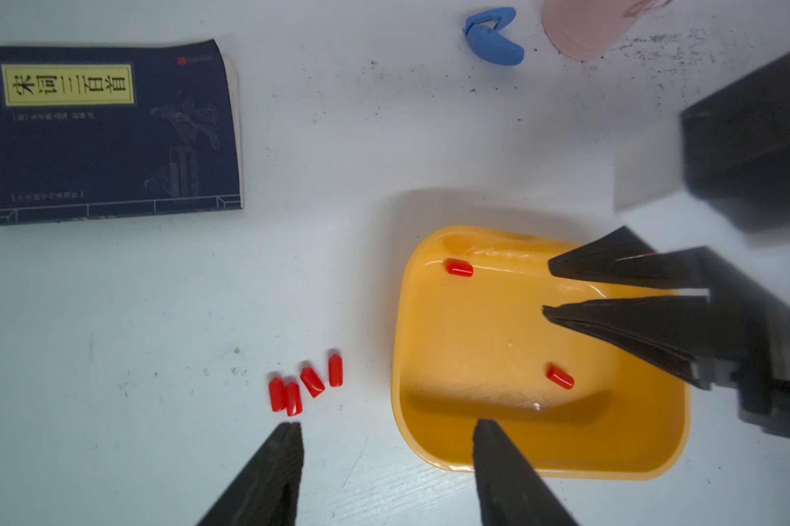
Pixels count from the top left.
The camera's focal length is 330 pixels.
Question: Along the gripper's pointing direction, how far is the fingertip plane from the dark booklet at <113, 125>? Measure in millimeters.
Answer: The dark booklet at <113, 125>: 222 mm.

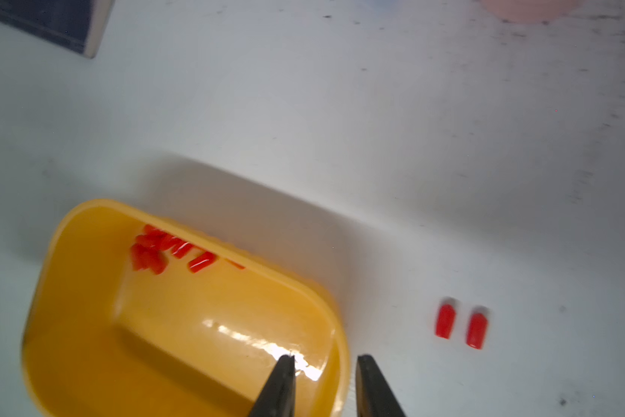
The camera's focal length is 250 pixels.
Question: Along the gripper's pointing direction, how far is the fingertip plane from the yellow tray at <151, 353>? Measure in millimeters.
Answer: The yellow tray at <151, 353>: 100 mm.

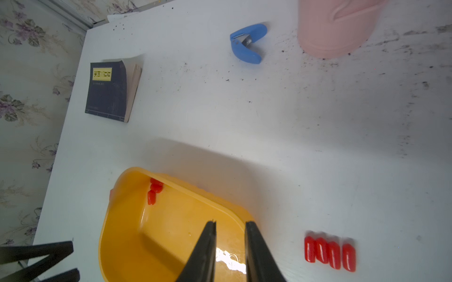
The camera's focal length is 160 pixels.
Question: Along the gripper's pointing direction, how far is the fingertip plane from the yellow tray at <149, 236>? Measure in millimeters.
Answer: The yellow tray at <149, 236>: 118 mm.

